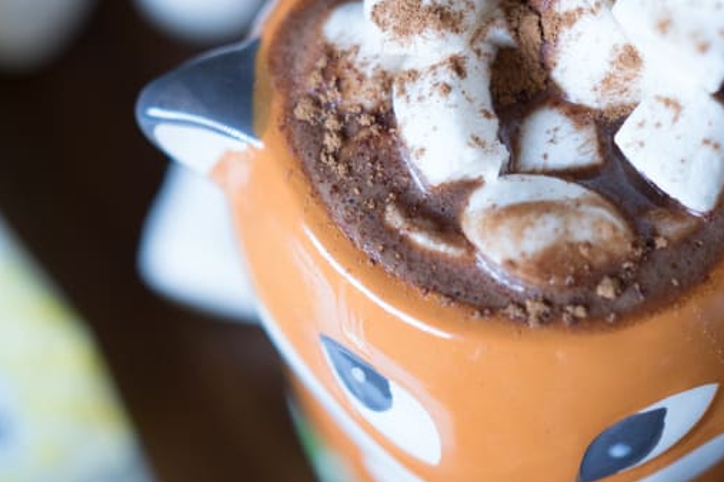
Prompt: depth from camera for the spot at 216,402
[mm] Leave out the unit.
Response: 427

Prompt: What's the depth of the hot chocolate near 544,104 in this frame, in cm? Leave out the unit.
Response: 29.8

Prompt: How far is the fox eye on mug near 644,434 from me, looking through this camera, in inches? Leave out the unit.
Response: 11.8

